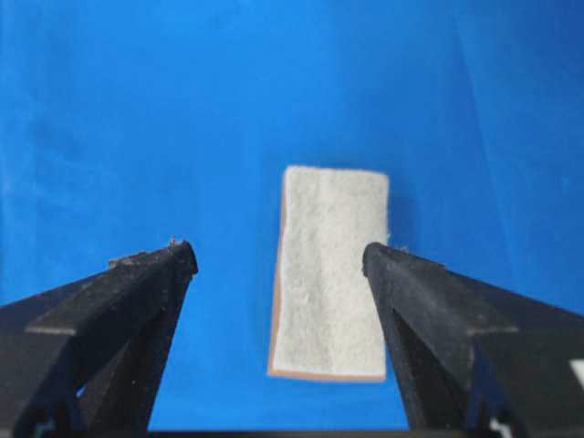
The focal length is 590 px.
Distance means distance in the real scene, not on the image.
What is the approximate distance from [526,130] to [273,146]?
155 mm

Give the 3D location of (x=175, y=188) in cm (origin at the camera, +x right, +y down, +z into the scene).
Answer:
(-6.4, -2.2, 33.8)

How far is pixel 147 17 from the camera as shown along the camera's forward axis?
370mm

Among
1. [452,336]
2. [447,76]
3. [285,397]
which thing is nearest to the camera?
[452,336]

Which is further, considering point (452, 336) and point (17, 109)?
point (17, 109)

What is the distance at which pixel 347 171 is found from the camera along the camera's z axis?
0.326 meters

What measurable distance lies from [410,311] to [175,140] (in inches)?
10.18

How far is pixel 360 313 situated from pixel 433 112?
13.9 centimetres

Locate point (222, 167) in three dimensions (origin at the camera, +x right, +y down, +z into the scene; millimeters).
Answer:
(-38, -35, 343)

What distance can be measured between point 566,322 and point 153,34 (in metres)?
0.336

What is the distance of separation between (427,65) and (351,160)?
0.083 m

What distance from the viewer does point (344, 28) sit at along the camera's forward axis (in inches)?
14.85

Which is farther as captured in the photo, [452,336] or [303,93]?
[303,93]

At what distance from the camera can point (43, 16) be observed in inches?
14.44

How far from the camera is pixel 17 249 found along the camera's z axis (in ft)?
1.056

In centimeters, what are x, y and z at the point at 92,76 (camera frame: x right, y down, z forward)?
(-11.7, -9.1, 35.6)

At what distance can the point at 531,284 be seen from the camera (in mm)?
332

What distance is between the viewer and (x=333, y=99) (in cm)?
36.1

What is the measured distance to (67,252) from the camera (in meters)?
0.323

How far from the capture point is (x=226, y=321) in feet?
1.038

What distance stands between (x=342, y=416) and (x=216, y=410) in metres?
0.065

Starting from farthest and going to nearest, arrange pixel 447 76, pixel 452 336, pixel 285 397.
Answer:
1. pixel 447 76
2. pixel 285 397
3. pixel 452 336
